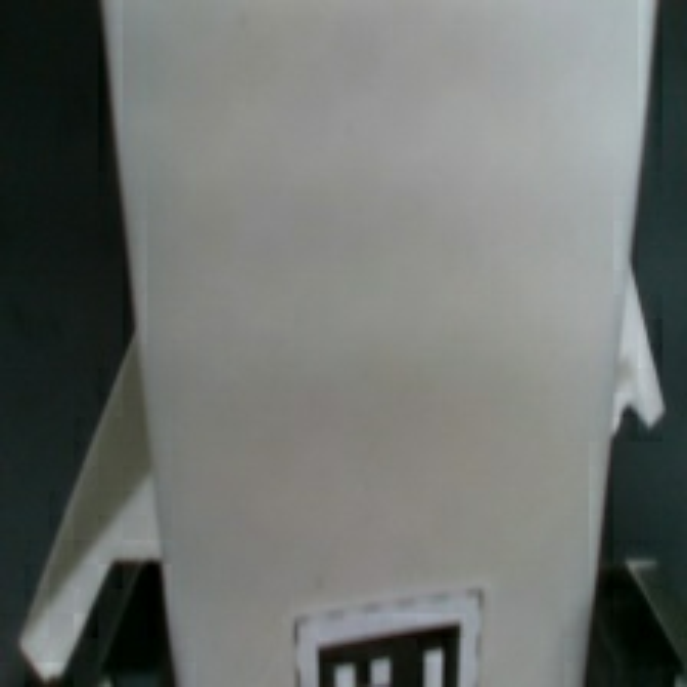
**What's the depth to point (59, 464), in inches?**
8.9 inches

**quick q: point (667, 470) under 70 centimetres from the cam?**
yes

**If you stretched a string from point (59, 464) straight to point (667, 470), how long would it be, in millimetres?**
328 millimetres

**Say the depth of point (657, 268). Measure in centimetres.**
25.7 centimetres

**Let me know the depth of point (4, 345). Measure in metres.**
0.213 metres

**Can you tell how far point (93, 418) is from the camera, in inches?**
8.9 inches

